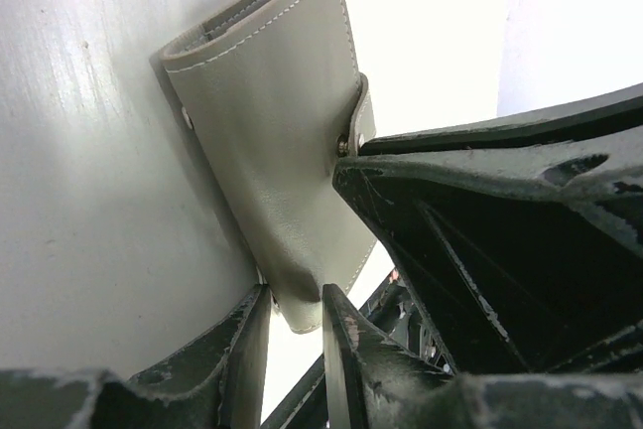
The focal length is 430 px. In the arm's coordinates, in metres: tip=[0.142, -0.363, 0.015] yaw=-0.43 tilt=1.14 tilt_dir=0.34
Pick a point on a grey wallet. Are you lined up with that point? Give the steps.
Grey wallet: pixel (269, 83)
Spot straight below the gripper: (292, 293)
Offset right in the image ~ -0.019 m
Offset up in the image ~ 0.066 m
Image right, in the arm's axes = (cos(yaw), sin(yaw)) = (cos(-0.43), sin(-0.43)) = (0.909, -0.417)
Image up, in the arm's axes = (-sin(yaw), cos(yaw)) = (0.417, 0.909)
Move = offset right * image right + offset up * image up = -0.019 * (0.909, -0.417) + 0.066 * (0.417, 0.909) = (0.010, 0.068) m
New position = tip + move = (0.142, -0.363) + (0.010, 0.068) = (0.152, -0.295) m
Length of the move = sqrt(0.010**2 + 0.068**2) = 0.069 m
Lined up (within 0.02 m)? 0.069 >= 0.02, so no
